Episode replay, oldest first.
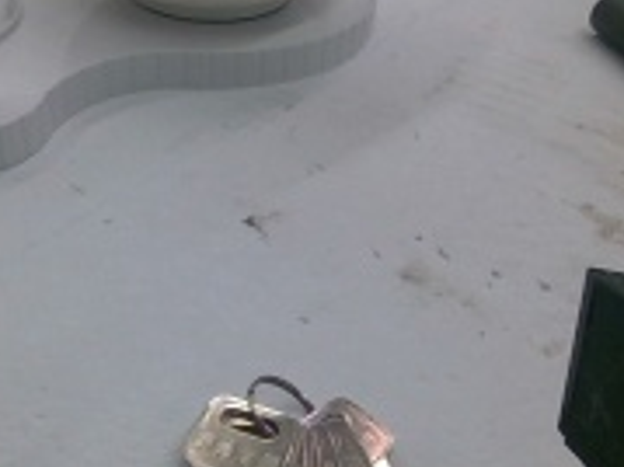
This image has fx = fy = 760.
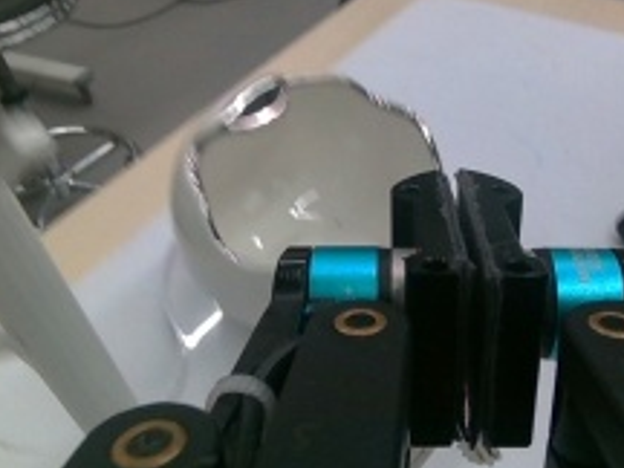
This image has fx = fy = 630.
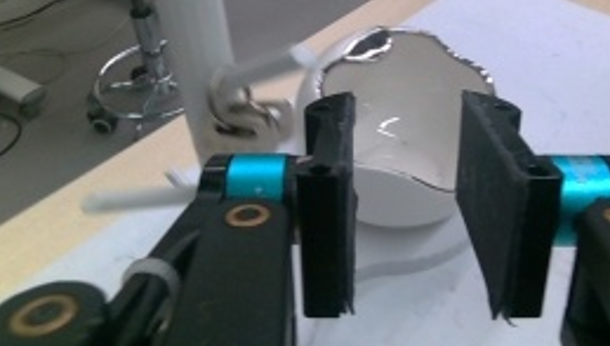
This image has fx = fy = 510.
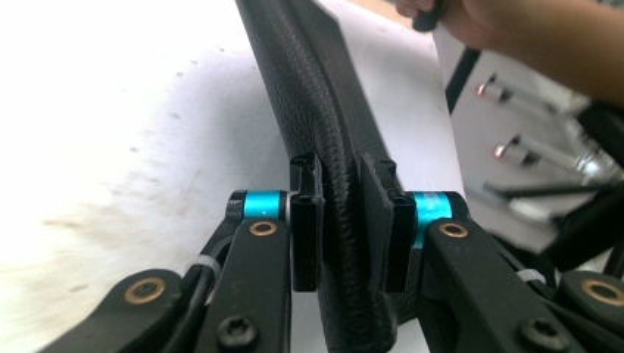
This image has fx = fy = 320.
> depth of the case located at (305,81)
About 12.8 cm from the camera.
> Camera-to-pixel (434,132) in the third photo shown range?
About 33.7 cm.
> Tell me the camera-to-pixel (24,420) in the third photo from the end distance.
I'd estimate 33.2 cm.
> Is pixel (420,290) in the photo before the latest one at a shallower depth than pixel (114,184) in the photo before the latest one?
Yes.
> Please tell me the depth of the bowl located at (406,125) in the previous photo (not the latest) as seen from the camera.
Around 34.0 cm.
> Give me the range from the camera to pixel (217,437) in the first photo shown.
Estimated at 17.1 cm.
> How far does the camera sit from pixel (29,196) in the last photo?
Around 14.3 cm.
